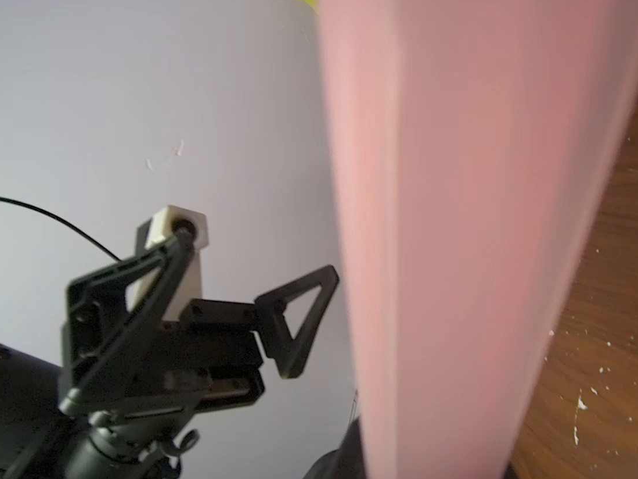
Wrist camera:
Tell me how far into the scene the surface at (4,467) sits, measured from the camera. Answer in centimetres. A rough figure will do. 28
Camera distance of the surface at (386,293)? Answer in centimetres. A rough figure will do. 5
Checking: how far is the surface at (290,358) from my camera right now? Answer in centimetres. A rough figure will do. 29
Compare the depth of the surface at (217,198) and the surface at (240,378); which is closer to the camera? surface at (240,378)
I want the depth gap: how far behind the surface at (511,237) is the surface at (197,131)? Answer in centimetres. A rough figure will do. 56
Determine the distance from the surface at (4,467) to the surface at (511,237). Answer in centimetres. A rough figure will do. 33
